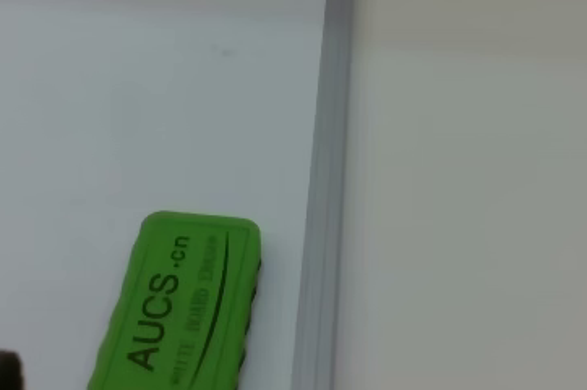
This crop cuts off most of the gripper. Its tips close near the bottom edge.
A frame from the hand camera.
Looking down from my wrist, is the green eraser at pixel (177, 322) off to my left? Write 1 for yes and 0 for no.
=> 1
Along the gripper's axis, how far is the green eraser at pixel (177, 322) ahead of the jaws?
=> Something like 265 mm.
